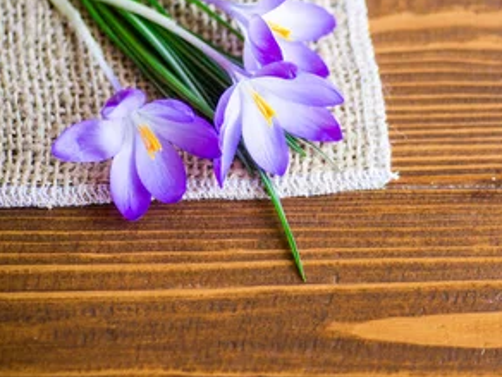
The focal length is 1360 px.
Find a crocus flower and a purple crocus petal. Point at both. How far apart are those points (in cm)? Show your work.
Crocus flower: pixel (140, 148), depth: about 47.7 cm
Purple crocus petal: pixel (227, 129), depth: about 47.2 cm
Offset in the image plane: about 3.2 cm
Depth offset = 47.7 - 47.2 = 0.5 cm
Straight-line distance = sqrt(offset in the image plane^2 + depth offset^2) = sqrt(3.2^2 + 0.5^2) = 3.2 cm
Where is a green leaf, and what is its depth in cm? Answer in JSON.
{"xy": [282, 221], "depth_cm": 48.9}
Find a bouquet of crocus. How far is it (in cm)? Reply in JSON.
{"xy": [195, 80], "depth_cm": 49.9}
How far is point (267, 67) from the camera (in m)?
0.468
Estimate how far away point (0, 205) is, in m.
0.498
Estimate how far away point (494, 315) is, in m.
0.492
